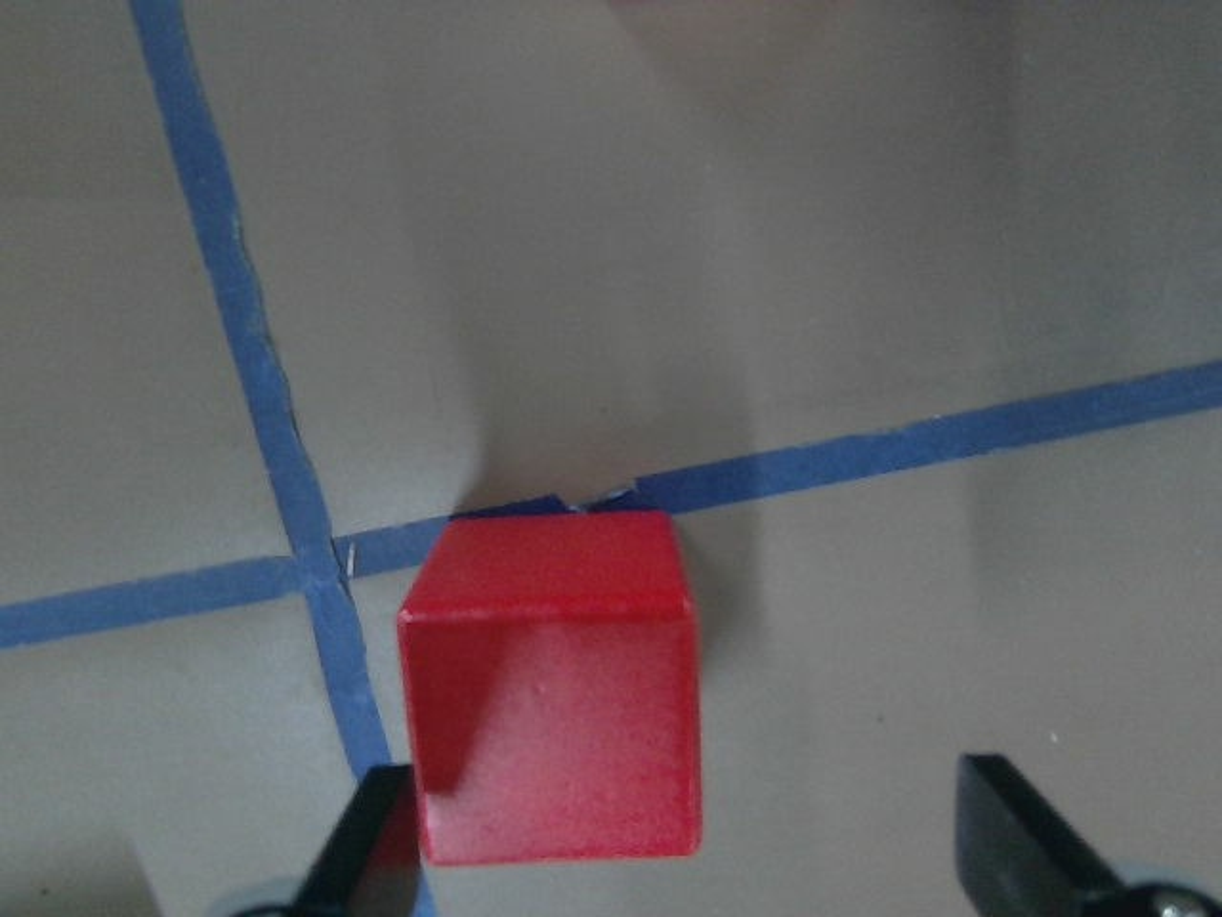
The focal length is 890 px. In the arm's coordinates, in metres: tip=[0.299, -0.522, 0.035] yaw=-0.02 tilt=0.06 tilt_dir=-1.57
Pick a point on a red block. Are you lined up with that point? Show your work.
Red block: at (556, 698)
Where the gripper would land: (680, 778)
Gap right in the picture: about -0.021 m
Gap up in the picture: about 0.020 m
Picture right, in the arm's axes = (cos(yaw), sin(yaw)) = (cos(-0.02), sin(-0.02)) = (1.000, -0.020)
Picture up, in the arm's axes = (-sin(yaw), cos(yaw)) = (0.020, 1.000)
Move = gap right * picture right + gap up * picture up = -0.021 * (1.000, -0.020) + 0.020 * (0.020, 1.000) = (-0.021, 0.020) m
Goal = tip + move = (0.299, -0.522) + (-0.021, 0.020) = (0.278, -0.502) m
Distance to move = sqrt((-0.021)^2 + 0.020^2) = 0.029 m
Lined up (within 0.02 m)? 0.029 >= 0.02, so no
